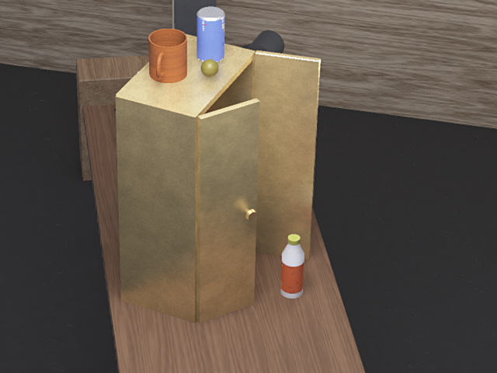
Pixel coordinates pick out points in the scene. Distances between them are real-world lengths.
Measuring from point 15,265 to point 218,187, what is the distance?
2.102m

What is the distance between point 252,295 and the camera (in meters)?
4.190

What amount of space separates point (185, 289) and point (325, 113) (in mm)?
2757

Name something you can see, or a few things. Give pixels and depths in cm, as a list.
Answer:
- ball (210,67): 392.4 cm
- can (210,34): 395.6 cm

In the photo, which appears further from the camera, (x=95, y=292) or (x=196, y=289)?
(x=95, y=292)

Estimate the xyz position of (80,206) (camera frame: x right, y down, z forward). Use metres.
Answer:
(-0.620, 0.073, 6.188)

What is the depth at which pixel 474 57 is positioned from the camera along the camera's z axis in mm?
6534

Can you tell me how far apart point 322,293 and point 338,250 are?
68.85 inches

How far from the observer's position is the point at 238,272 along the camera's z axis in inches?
162.23

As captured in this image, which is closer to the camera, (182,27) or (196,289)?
(196,289)

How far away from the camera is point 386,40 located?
21.575ft

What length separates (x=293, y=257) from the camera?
4.164 meters

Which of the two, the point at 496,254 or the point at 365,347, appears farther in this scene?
the point at 496,254

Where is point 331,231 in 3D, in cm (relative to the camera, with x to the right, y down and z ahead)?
(30.0, 16.5, 608.8)

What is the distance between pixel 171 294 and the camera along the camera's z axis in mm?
4125

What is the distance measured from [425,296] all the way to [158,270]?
1.887m

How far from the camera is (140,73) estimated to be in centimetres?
396.0

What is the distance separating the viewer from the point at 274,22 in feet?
21.777
